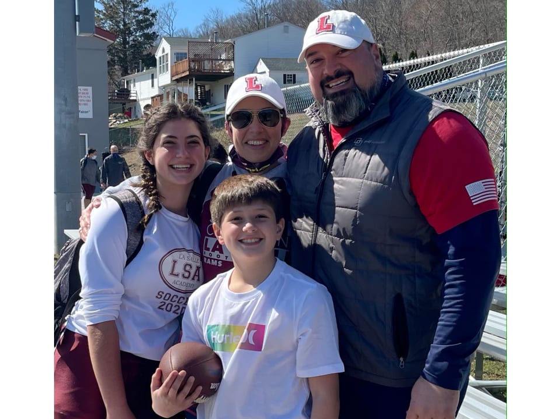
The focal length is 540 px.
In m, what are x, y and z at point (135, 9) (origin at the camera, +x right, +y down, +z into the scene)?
(-1.86, -2.60, 6.98)

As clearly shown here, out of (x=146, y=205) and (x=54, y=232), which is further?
(x=54, y=232)

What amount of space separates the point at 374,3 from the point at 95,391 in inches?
207

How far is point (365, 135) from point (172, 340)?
127cm

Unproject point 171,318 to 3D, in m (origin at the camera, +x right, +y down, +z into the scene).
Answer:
(-0.49, 0.49, 2.45)

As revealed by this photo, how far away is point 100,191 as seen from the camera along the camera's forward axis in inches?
531

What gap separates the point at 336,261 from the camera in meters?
2.28

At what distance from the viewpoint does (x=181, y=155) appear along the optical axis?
245 centimetres

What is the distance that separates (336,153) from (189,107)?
76 centimetres

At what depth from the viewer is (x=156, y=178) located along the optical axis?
252 cm

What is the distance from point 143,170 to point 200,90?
16509mm

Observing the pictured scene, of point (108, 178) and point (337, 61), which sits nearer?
point (337, 61)

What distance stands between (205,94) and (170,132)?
19.0 meters

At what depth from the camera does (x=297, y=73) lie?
22576mm

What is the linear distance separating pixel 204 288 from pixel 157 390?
453 mm

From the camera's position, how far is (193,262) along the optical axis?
8.13ft

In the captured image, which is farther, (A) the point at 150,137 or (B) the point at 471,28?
(B) the point at 471,28

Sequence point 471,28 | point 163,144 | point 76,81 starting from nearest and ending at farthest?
1. point 163,144
2. point 76,81
3. point 471,28

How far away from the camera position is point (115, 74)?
492 inches

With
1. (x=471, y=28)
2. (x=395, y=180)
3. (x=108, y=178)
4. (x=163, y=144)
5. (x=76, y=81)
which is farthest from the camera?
(x=471, y=28)

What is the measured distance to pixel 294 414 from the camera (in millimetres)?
2137

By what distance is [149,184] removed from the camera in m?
2.49

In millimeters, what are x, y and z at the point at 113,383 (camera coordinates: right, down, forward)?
(-709, 743, 2304)
